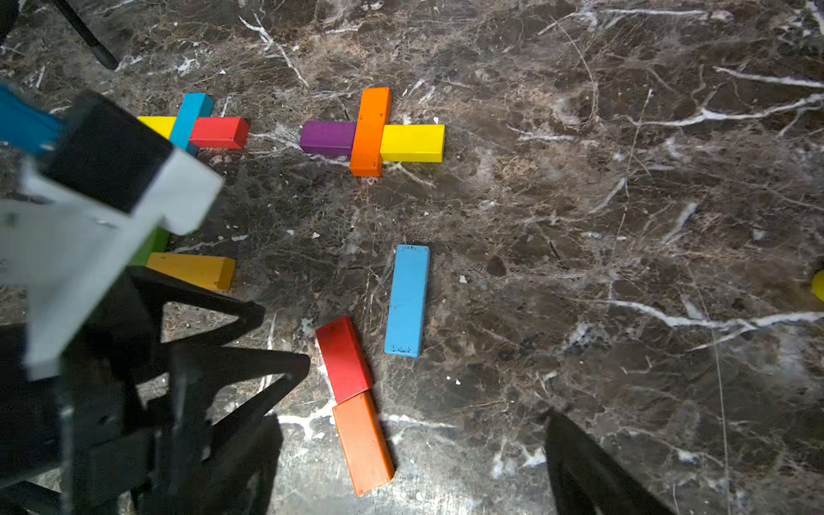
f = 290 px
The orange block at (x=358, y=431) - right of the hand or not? no
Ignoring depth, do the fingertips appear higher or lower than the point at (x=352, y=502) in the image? higher
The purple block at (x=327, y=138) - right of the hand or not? no
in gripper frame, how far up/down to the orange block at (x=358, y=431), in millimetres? down by 119 millimetres
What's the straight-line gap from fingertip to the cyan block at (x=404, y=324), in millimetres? 141 millimetres
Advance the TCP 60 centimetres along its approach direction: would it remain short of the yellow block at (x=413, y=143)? no
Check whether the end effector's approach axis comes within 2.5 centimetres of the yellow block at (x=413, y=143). no
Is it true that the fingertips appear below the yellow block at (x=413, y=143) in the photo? yes
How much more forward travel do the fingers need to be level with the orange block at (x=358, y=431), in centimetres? 8.3 centimetres
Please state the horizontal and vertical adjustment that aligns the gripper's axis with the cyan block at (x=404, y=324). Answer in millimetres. left by 4 millimetres, then down by 59 millimetres
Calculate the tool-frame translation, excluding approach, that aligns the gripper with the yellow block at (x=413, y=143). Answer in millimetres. right by 3 millimetres, then up by 61 millimetres
